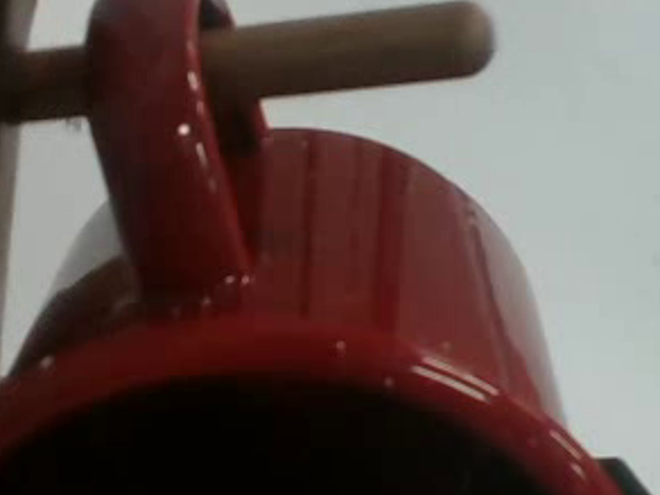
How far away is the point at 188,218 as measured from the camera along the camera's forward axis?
0.14 meters

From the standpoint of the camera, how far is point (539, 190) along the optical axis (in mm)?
543

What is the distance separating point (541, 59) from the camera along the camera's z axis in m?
0.58

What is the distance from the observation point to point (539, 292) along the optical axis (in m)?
0.52

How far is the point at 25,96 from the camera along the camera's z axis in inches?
6.62

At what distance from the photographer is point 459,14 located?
0.16 m

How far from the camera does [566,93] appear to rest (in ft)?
1.88

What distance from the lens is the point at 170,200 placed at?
13.5 cm

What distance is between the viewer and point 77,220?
48.3 cm

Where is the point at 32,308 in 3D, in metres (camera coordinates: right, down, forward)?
(-0.099, 0.020, 0.462)
